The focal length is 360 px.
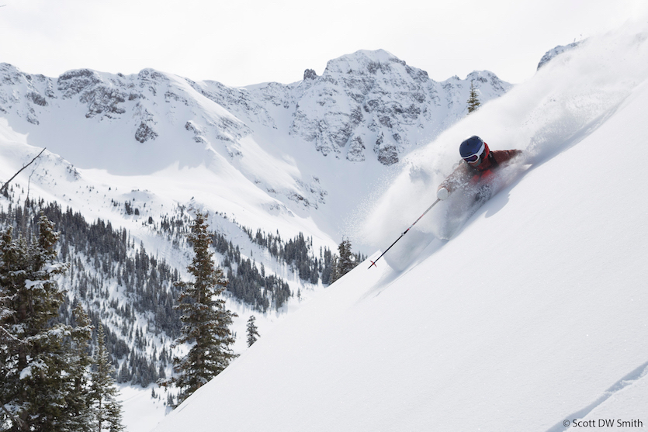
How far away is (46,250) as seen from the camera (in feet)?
32.5

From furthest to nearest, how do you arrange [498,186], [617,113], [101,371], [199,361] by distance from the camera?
[101,371] > [199,361] > [498,186] > [617,113]

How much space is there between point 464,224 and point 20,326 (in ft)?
35.1

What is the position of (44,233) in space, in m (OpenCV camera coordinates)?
(-7.81, 0.48, 9.98)

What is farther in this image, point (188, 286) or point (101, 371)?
point (101, 371)

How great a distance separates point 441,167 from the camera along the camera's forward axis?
7.71m

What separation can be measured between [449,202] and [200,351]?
11.3 metres

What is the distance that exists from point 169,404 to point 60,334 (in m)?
83.8

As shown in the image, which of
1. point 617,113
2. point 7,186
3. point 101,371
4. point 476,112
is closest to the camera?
point 7,186

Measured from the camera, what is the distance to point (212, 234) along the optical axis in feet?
48.5

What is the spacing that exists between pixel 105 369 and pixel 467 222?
74.2ft

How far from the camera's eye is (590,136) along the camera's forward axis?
5.12 metres

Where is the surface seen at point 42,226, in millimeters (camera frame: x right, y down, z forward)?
(-7983, 286, 10117)

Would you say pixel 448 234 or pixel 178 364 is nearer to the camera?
pixel 448 234

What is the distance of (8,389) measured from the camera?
900 cm

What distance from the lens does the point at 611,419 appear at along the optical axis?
4.21ft

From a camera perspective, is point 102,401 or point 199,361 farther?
point 102,401

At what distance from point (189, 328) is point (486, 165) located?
12.1 metres

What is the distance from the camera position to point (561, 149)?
5863mm

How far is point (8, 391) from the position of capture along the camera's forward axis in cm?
898

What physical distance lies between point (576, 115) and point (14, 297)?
1336 cm

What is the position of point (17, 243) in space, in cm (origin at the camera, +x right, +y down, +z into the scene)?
(-816, 72, 950)

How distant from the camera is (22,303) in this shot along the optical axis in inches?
369
